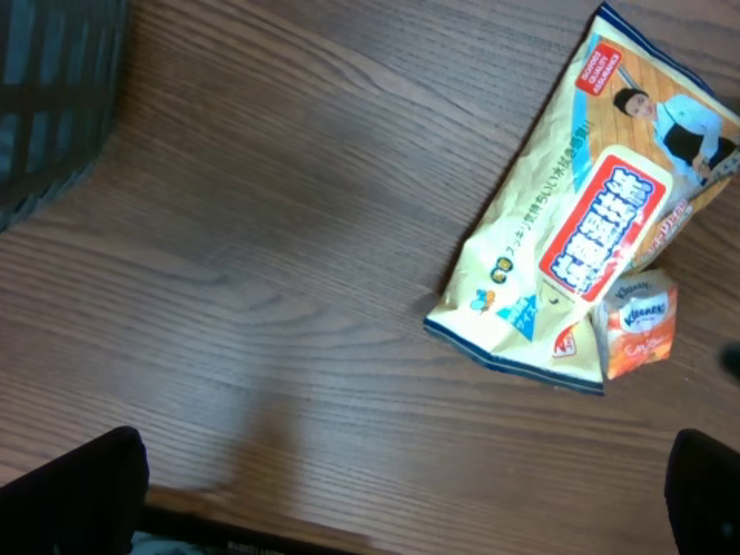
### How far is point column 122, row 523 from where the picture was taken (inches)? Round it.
about 4 inches

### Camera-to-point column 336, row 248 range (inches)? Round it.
about 13 inches

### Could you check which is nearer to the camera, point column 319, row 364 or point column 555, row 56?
point column 555, row 56

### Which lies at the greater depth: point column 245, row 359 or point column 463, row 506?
point column 463, row 506

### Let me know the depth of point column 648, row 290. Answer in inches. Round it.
about 13 inches

